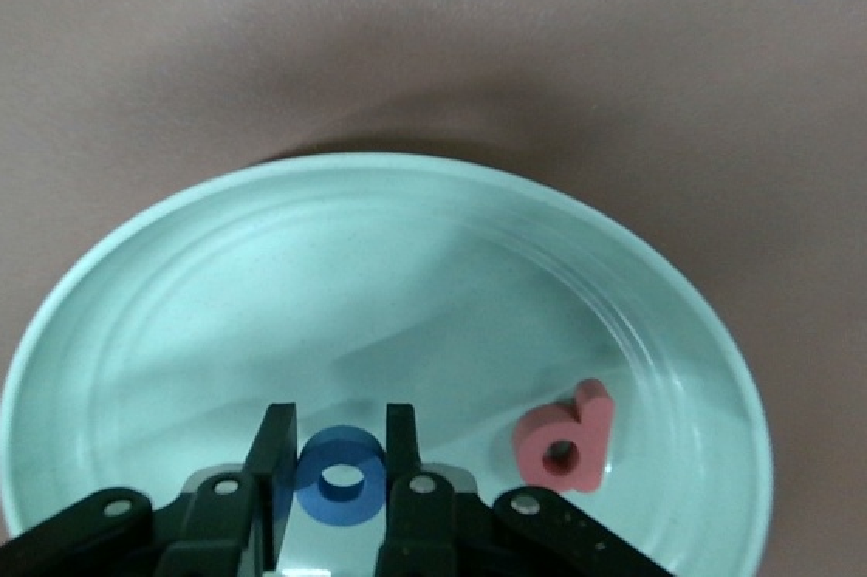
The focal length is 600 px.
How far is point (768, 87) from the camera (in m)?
0.14
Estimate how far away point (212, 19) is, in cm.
14.4
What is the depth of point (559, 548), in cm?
9.7
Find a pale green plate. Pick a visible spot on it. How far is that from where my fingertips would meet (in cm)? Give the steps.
Where the fingertips would meet: at (338, 439), depth ≈ 16.4 cm
Pale green plate: at (335, 283), depth ≈ 15.9 cm
Ahead = object depth - fingertip depth = 15.9 - 16.4 = -0.5 cm
Right of the fingertips ≈ -0.1 cm
Down from the fingertips ≈ -4.3 cm
Straight-line distance = √(ahead² + right² + down²) = √((-0.5)² + (-0.1)² + (-4.3)²) = 4.3 cm
